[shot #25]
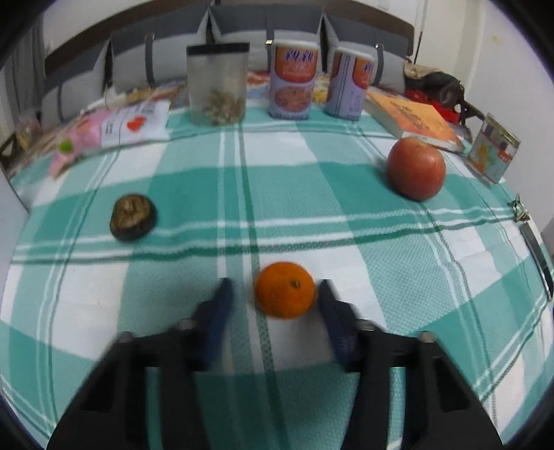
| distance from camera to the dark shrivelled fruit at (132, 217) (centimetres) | 12.9 |
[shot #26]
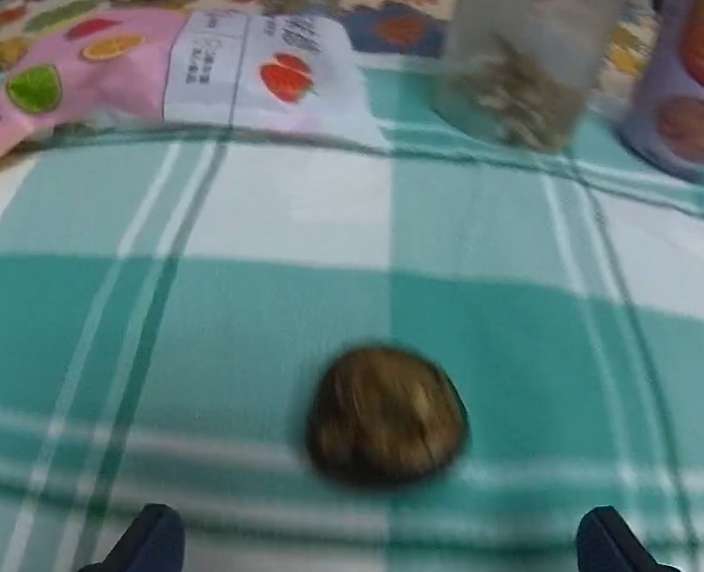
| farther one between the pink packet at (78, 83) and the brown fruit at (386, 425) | pink packet |
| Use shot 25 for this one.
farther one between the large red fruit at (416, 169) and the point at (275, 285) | large red fruit at (416, 169) |
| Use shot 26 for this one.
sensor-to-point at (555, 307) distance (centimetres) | 17.9 |
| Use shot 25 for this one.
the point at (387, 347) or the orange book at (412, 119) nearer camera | point at (387, 347) |
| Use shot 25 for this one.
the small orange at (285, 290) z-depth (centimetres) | 10.4 |
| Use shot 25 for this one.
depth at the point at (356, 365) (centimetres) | 6.1 |
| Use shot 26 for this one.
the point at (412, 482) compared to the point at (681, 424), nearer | point at (412, 482) |
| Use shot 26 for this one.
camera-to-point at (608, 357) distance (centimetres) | 16.5 |
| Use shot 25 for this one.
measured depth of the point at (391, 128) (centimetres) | 29.1 |
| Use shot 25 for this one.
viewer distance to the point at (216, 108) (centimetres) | 25.3 |
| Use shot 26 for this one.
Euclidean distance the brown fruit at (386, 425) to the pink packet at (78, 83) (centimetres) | 21.5 |
